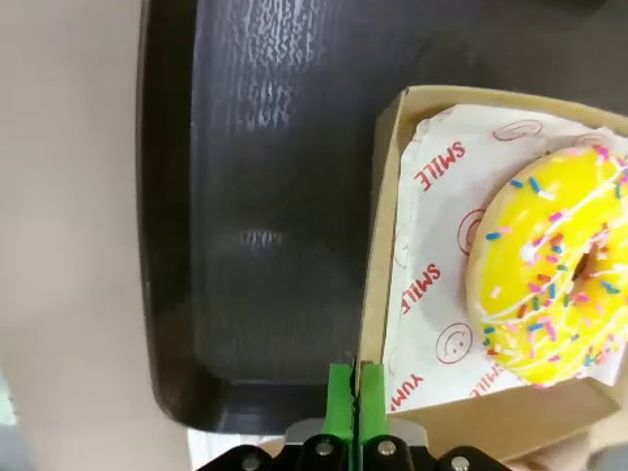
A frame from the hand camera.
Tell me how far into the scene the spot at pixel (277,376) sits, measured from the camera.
approximately 0.479 m
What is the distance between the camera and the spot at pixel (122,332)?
approximately 0.458 m
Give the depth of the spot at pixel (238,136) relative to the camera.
approximately 0.405 m
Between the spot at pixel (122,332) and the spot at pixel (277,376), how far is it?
approximately 0.170 m
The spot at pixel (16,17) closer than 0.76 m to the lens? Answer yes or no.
yes
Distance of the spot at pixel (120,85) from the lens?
approximately 0.387 m
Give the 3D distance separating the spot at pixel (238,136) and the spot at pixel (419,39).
approximately 0.181 m
